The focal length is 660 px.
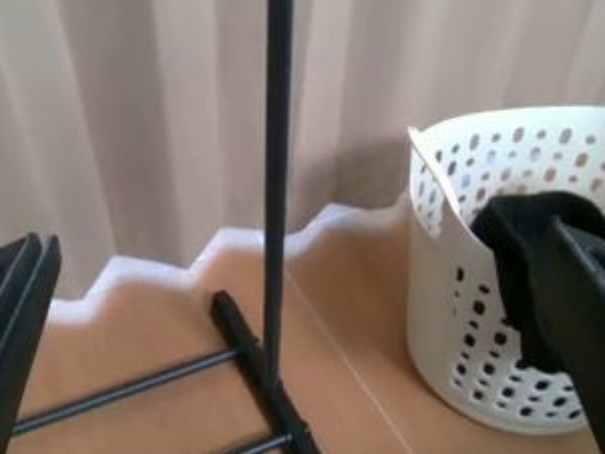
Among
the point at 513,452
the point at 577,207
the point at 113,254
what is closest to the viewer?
the point at 577,207

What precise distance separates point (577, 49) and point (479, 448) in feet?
2.520

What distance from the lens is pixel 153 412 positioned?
0.911 meters

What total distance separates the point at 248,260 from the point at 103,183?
297 mm

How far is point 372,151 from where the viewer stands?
118.7 cm

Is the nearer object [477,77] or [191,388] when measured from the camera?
[191,388]

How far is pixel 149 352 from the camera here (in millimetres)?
993

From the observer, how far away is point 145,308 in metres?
1.062

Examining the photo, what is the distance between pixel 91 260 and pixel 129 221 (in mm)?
86

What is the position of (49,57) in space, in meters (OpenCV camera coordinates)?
(-0.314, -0.210, 0.809)

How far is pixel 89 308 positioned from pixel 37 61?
426 mm

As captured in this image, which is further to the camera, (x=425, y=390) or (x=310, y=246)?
(x=310, y=246)

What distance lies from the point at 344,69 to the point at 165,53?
315mm

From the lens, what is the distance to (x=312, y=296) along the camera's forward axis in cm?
110.5

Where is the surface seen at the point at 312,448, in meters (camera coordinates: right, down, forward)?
(0.012, 0.292, 0.852)

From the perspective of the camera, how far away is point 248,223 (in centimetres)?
117.7

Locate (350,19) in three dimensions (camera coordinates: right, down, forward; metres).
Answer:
(0.067, -0.303, 1.000)

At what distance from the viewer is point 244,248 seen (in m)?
1.183

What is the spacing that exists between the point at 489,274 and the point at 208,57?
1.617 feet

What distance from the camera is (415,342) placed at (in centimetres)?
96.0

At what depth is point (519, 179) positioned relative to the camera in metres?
1.027

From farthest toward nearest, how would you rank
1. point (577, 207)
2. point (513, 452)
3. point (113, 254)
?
point (113, 254) → point (513, 452) → point (577, 207)

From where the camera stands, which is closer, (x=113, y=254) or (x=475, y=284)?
(x=475, y=284)
